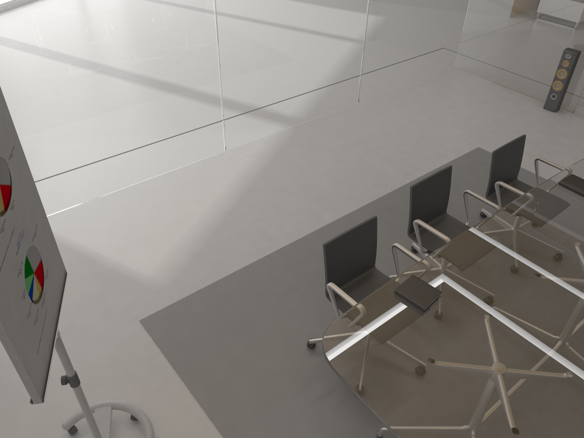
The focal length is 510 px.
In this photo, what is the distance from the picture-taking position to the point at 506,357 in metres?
2.32

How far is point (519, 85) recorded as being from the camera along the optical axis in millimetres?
6335

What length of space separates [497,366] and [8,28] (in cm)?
360

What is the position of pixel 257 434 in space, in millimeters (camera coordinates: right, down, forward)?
(-188, 1179, 2763)

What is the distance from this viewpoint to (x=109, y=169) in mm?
4387

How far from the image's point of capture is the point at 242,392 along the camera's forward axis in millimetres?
2963

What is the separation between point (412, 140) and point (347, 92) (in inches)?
39.9

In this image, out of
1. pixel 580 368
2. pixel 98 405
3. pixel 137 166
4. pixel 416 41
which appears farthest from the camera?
pixel 416 41

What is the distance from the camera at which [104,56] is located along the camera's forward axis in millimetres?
3874

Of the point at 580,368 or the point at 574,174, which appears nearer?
the point at 580,368

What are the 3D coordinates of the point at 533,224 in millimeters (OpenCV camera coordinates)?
(1479, 37, 3097)

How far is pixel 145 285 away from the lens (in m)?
3.63

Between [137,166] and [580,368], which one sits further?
[137,166]

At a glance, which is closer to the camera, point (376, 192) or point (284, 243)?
point (284, 243)

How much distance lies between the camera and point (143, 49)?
159 inches

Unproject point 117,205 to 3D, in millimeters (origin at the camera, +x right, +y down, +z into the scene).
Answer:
(-1507, -116, 4375)

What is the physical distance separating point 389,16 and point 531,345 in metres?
4.35

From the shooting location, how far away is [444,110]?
5942mm

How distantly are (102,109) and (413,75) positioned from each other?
13.2 ft

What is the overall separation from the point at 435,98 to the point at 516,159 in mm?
2533

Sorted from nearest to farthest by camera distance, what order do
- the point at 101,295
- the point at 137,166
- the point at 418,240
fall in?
the point at 418,240, the point at 101,295, the point at 137,166

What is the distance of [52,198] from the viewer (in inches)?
165

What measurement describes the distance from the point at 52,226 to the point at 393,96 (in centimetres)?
414
